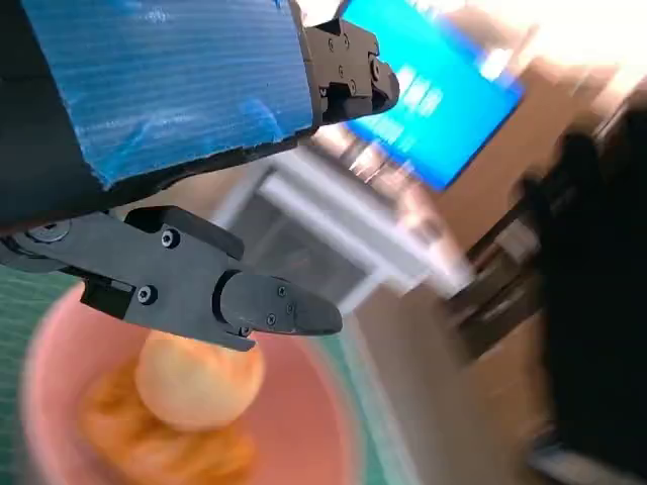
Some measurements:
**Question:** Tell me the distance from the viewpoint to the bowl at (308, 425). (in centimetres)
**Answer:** 30.0 centimetres.

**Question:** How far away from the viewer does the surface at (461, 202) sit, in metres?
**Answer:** 3.421 metres.

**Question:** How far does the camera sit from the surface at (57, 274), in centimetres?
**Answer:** 32.4 centimetres.

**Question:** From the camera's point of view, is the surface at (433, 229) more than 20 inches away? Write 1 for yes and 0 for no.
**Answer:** 1

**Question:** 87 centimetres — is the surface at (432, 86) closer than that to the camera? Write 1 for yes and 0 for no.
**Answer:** 0

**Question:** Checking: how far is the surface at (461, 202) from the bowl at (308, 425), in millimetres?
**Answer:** 3386 millimetres.

